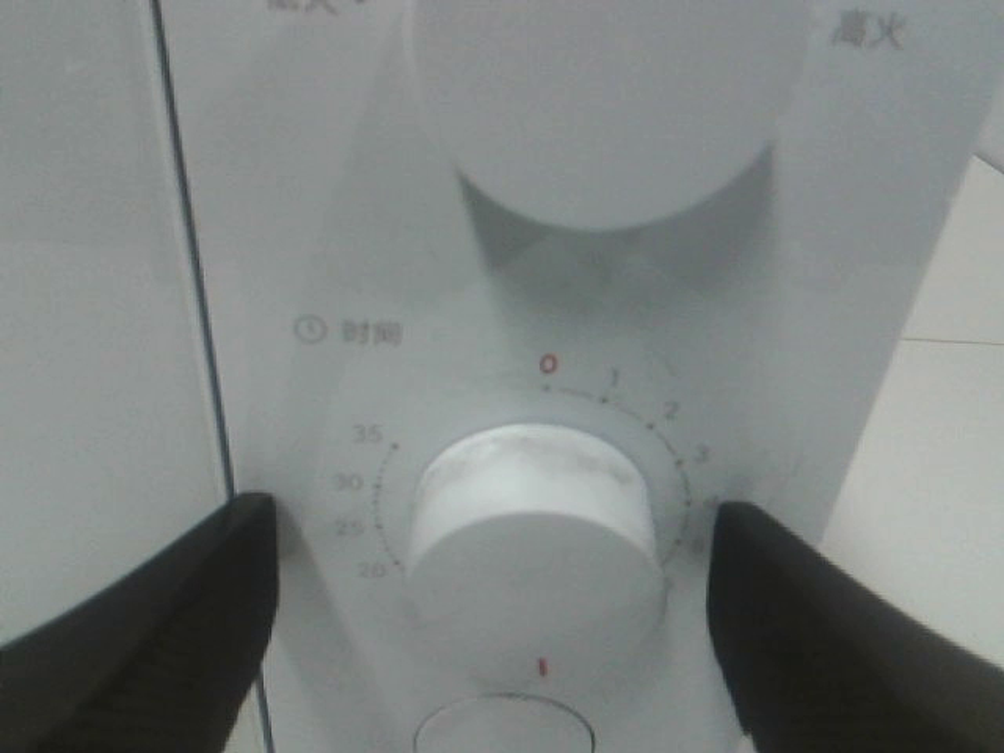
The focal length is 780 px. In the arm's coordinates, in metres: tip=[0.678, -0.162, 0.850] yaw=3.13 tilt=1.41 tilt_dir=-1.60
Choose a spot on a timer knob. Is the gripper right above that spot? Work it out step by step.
Timer knob: pixel (534, 542)
Going straight down, the gripper lands at: (504, 552)
Error right in the picture ≈ 0.002 m
Error up in the picture ≈ -0.012 m
Picture right, in the arm's axes = (cos(yaw), sin(yaw)) = (cos(3.13), sin(3.13)) = (-1.000, 0.012)
Picture up, in the arm's axes = (-sin(yaw), cos(yaw)) = (-0.012, -1.000)
Move = error right × picture right + error up × picture up = 0.002 × (-1.000, 0.012) + (-0.012) × (-0.012, -1.000) = (-0.002, 0.012) m
New position = tip + move = (0.678, -0.162) + (-0.002, 0.012) = (0.676, -0.150) m
Distance to move = √((-0.002)² + 0.012²) = 0.012 m
Lined up (within 0.02 m)? 0.012 < 0.02, so yes
